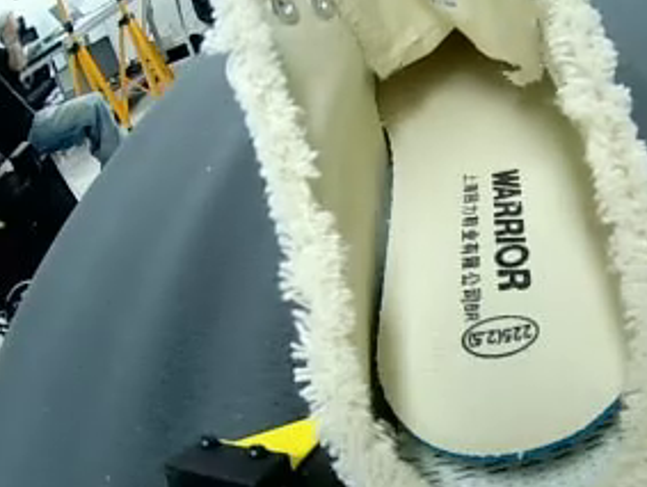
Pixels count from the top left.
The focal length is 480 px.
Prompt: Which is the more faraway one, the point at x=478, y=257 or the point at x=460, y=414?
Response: the point at x=478, y=257

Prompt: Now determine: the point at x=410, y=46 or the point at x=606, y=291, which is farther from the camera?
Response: The more distant is the point at x=410, y=46.

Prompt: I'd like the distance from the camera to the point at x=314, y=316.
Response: The camera is 8.6 cm from the point at x=314, y=316.

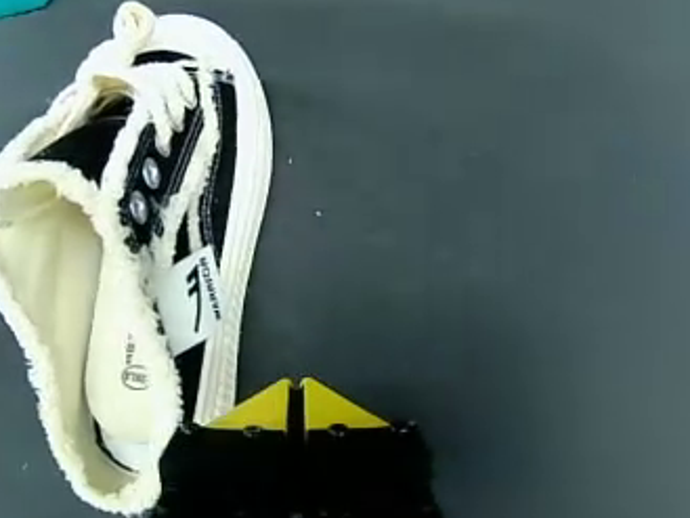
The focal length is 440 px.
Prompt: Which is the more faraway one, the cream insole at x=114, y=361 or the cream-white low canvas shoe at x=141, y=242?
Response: the cream insole

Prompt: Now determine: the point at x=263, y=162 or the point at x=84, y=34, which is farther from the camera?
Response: The more distant is the point at x=84, y=34.

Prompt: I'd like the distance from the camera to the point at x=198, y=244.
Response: The camera is 16.9 cm from the point at x=198, y=244.

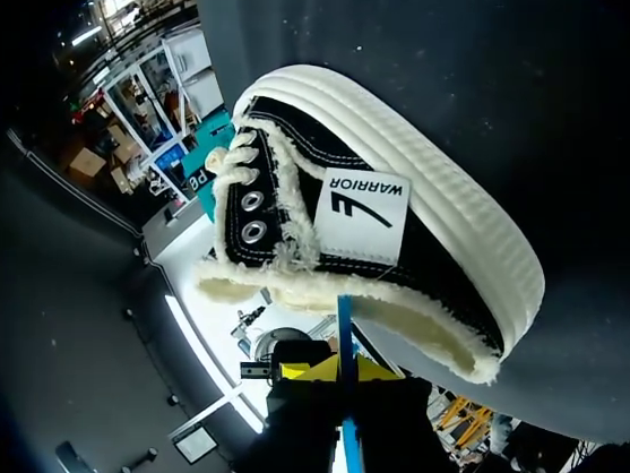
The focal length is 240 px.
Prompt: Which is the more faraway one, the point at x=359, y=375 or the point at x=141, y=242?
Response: the point at x=141, y=242

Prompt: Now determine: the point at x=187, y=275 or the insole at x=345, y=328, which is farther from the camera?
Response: The more distant is the point at x=187, y=275.

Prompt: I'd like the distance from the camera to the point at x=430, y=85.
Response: The camera is 7.5 cm from the point at x=430, y=85.

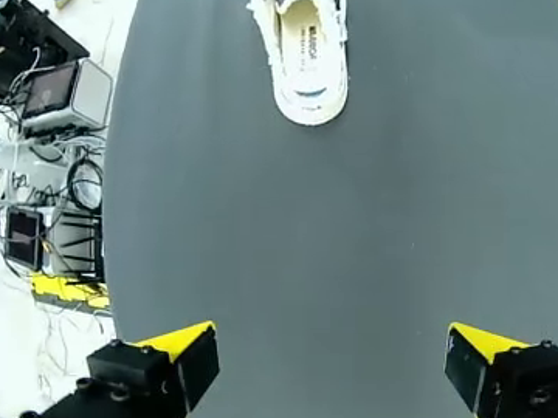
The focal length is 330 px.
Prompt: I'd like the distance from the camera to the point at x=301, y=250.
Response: The camera is 32.8 cm from the point at x=301, y=250.

